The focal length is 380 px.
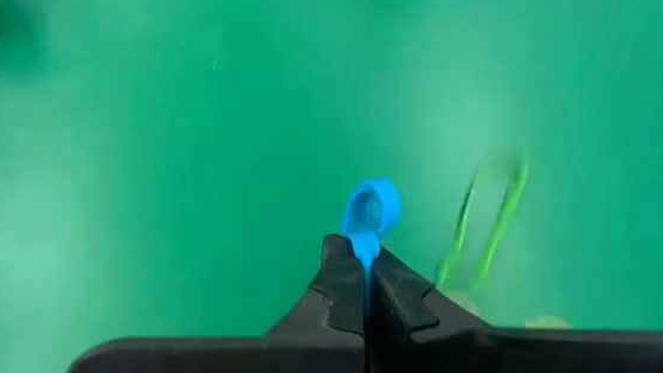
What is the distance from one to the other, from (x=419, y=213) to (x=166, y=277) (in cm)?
14.5

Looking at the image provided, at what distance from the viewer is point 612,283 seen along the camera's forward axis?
18.4 centimetres

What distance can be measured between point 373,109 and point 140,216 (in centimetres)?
14.8

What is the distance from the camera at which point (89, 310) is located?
0.710 ft

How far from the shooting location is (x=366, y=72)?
21.7 cm

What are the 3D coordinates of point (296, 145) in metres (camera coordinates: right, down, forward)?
(-0.020, -0.023, 0.216)

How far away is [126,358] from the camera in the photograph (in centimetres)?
3.3

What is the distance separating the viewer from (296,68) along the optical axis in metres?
0.22

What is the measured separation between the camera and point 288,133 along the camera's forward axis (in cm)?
21.7

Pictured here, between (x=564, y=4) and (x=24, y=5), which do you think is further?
(x=24, y=5)

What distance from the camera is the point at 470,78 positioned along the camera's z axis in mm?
209

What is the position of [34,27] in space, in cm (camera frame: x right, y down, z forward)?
(-20.0, -10.7, 25.3)

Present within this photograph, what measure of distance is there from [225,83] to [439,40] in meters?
0.12

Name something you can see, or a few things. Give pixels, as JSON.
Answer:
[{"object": "green band", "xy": [486, 223]}, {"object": "blue rubber band", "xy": [371, 207]}]

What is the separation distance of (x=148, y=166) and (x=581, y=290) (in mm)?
241

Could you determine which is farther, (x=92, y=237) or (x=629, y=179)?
(x=92, y=237)

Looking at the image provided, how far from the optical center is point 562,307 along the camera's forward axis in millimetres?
186

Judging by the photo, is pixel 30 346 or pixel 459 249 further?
pixel 30 346
